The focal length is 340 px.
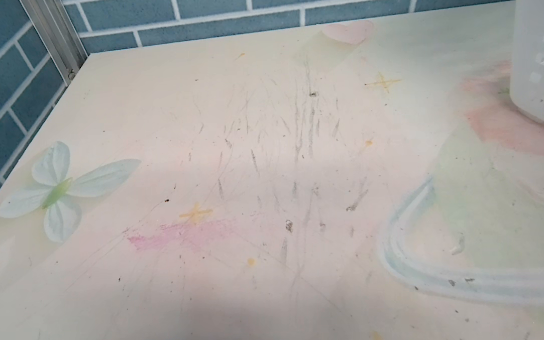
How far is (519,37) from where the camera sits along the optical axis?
0.781ft

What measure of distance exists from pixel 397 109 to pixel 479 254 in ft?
0.411

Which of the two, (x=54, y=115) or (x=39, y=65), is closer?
(x=54, y=115)

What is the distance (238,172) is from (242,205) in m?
0.031

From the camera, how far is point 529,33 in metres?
0.231

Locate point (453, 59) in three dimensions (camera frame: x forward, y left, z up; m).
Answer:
(0.327, -0.159, 0.093)

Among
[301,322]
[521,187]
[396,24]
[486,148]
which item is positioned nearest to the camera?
[301,322]

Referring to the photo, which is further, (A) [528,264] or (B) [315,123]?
(B) [315,123]

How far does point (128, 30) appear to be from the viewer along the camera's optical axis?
0.428 meters

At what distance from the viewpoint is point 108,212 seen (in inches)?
9.47

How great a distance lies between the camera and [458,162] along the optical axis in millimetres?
248

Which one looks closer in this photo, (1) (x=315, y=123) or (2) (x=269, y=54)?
(1) (x=315, y=123)

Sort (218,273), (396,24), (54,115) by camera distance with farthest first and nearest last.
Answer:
(396,24)
(54,115)
(218,273)

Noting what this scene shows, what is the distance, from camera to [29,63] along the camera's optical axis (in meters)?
0.372

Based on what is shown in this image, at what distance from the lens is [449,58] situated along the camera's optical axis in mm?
327

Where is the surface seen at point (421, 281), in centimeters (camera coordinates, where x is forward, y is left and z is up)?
(19.4, -7.9, -5.7)

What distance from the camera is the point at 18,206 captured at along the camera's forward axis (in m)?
0.253

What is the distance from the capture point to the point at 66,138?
11.98 inches

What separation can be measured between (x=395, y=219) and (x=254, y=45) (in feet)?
0.797

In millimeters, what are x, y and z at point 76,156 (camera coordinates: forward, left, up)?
(285, 179, 11)

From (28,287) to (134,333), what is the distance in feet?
0.287

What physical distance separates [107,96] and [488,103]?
34.8 cm

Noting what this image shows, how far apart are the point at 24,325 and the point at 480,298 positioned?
10.15 inches
